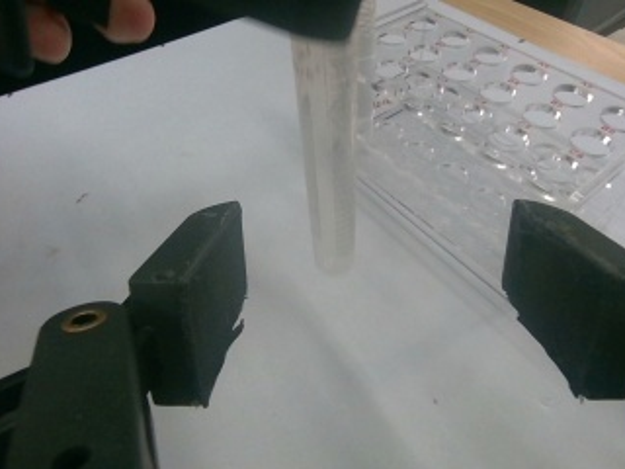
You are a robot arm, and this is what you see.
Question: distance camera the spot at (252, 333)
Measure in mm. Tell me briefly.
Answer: In camera coordinates, the spot at (252, 333) has a depth of 202mm.

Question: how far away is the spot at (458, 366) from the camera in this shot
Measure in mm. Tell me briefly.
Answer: From the viewpoint of this photo, the spot at (458, 366) is 183mm away.

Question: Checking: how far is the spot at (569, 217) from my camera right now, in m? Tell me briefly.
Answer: Seen from the camera, the spot at (569, 217) lies at a depth of 0.088m.

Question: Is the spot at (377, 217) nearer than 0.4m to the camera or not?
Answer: Yes

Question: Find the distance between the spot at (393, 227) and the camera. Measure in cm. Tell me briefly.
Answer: From where the picture was taken, the spot at (393, 227) is about 23.6cm away.

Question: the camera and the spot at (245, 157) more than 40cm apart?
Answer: No

